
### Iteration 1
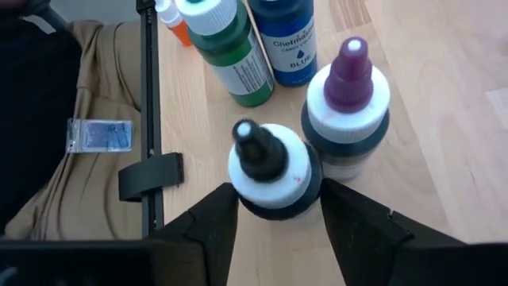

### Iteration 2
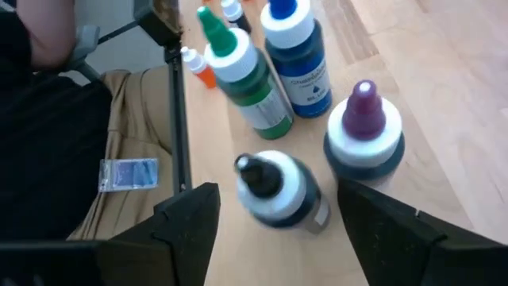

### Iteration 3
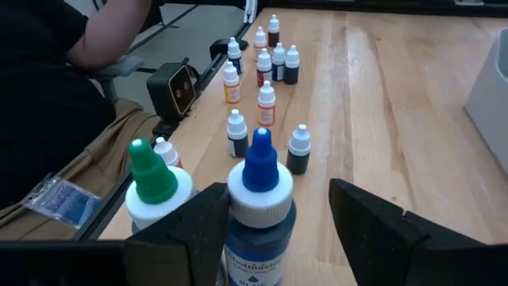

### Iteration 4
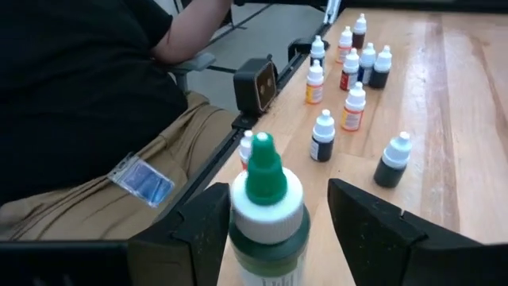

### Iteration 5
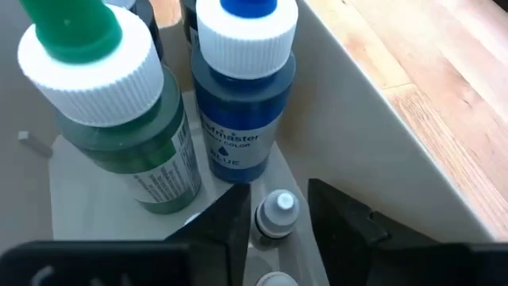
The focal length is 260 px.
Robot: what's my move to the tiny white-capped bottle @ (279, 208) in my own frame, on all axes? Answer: 0.1 centimeters to the left, 0.4 centimeters down, 1.0 centimeters back
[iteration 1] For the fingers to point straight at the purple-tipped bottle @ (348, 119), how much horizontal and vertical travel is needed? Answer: 2.1 centimeters to the right, 3.3 centimeters up
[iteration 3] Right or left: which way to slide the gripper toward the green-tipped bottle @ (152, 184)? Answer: Left
